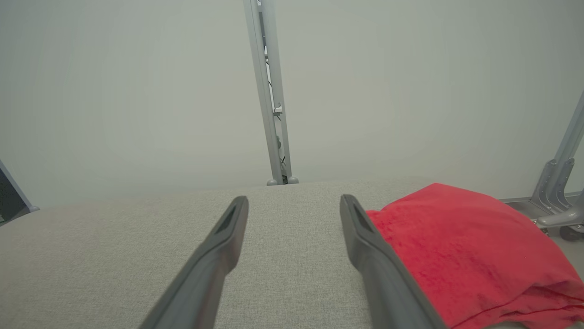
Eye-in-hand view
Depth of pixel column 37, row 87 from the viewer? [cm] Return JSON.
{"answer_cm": 70.9}

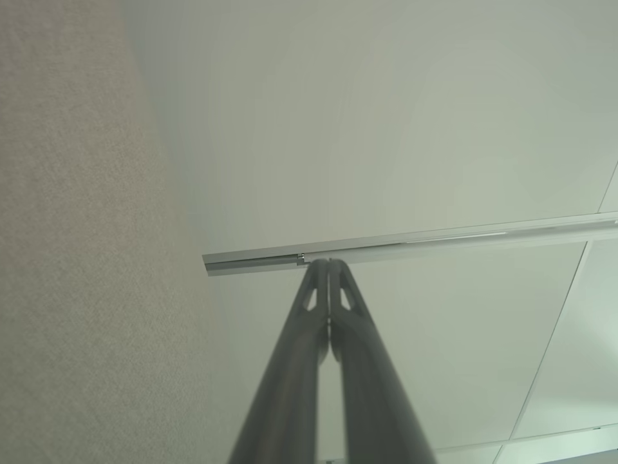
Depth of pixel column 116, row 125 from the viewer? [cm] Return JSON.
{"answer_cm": 27.8}

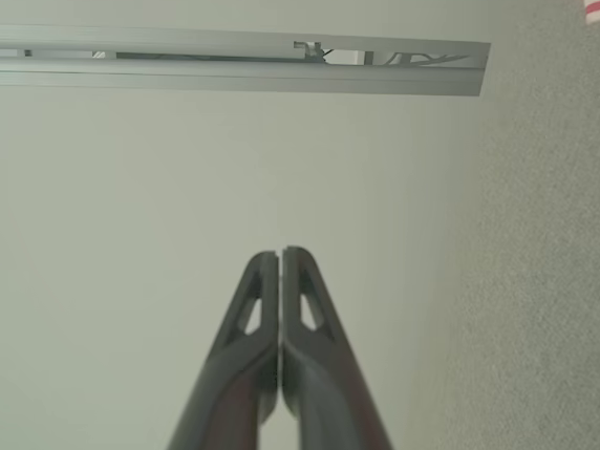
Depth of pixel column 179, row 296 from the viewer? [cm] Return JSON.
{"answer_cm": 87.8}

